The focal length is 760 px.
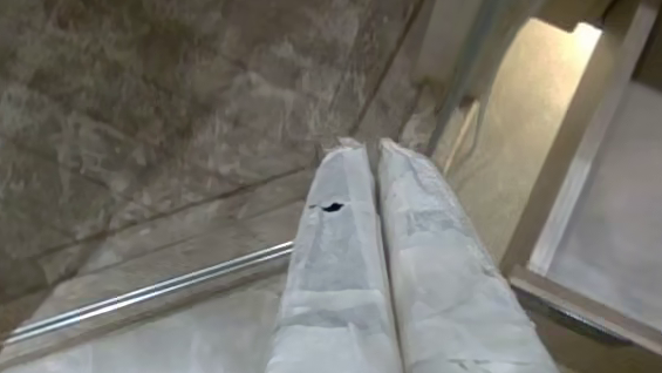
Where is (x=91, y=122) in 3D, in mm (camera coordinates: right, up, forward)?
(-296, 79, 937)

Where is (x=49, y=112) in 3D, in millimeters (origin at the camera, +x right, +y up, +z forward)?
(-350, 92, 939)

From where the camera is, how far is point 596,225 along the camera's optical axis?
729mm

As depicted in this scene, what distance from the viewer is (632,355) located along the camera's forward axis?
551mm

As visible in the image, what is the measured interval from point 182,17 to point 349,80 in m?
0.229

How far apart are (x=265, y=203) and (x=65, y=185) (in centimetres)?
24.5

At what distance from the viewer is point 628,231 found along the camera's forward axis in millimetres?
728

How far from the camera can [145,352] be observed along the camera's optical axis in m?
0.885

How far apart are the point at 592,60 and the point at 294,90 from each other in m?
0.368

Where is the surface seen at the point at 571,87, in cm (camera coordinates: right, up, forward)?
(30.4, 12.6, 98.7)

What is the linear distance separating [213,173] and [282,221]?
10.5 cm

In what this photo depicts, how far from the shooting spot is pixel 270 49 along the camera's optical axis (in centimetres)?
97.1

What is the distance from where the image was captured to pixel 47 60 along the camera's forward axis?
37.61 inches

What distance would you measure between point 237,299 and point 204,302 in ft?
0.128

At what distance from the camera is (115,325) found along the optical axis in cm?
88.7

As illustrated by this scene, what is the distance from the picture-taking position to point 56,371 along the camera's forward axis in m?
0.873

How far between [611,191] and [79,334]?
0.604 meters

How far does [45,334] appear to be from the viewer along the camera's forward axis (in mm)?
863
